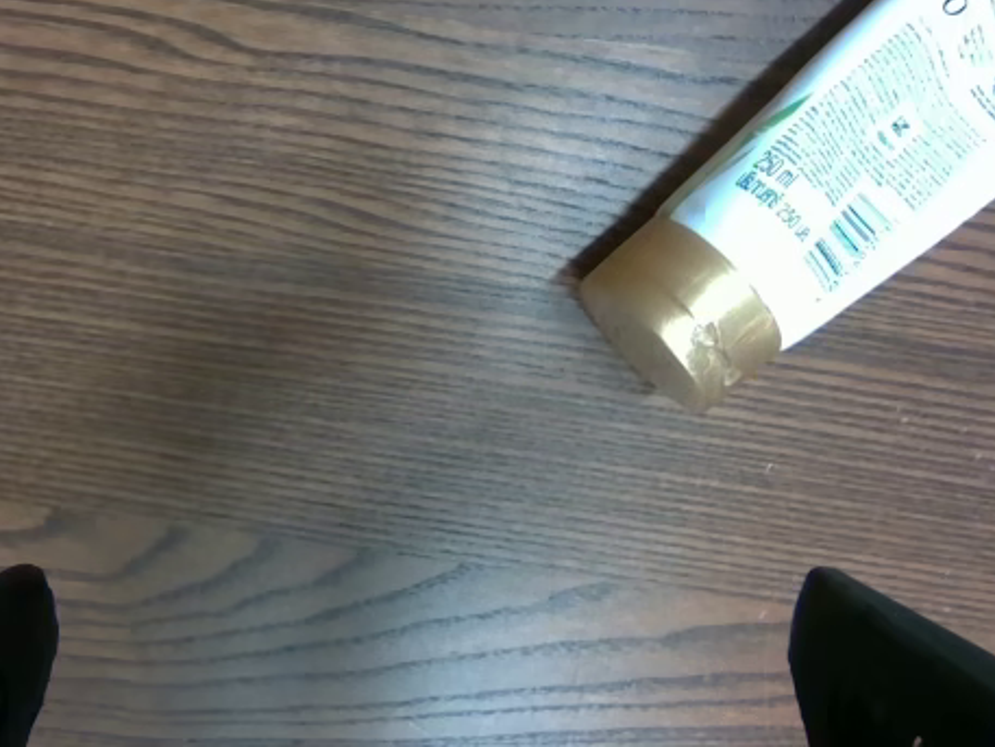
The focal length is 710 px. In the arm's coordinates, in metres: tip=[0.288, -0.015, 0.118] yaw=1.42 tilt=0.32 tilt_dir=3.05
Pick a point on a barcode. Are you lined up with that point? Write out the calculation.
Barcode: pixel (861, 225)
Spot straight below the gripper: (418, 408)
Gap right in the picture: about 0.108 m
Gap up in the picture: about 0.056 m
Picture right, in the arm's axes = (cos(yaw), sin(yaw)) = (cos(1.42), sin(1.42)) = (0.150, 0.989)
Picture up, in the arm's axes = (-sin(yaw), cos(yaw)) = (-0.989, 0.150)
Move = gap right * picture right + gap up * picture up = 0.108 * (0.150, 0.989) + 0.056 * (-0.989, 0.150) = (-0.039, 0.115) m
Target = tip + move = (0.288, -0.015) + (-0.039, 0.115) = (0.249, 0.100) m
Length of the move = sqrt((-0.039)^2 + 0.115^2) = 0.121 m
Lined up (within 0.02 m)? 0.121 >= 0.02, so no
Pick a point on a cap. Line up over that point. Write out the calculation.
Cap: pixel (678, 310)
Spot straight below the gripper: (418, 408)
Gap right in the picture: about 0.063 m
Gap up in the picture: about 0.035 m
Picture right, in the arm's axes = (cos(yaw), sin(yaw)) = (cos(1.42), sin(1.42)) = (0.150, 0.989)
Picture up, in the arm's axes = (-sin(yaw), cos(yaw)) = (-0.989, 0.150)
Move = gap right * picture right + gap up * picture up = 0.063 * (0.150, 0.989) + 0.035 * (-0.989, 0.150) = (-0.025, 0.068) m
Target = tip + move = (0.288, -0.015) + (-0.025, 0.068) = (0.263, 0.053) m
Length of the move = sqrt((-0.025)^2 + 0.068^2) = 0.072 m
Lined up before the move (within 0.02 m)? 0.072 >= 0.02, so no
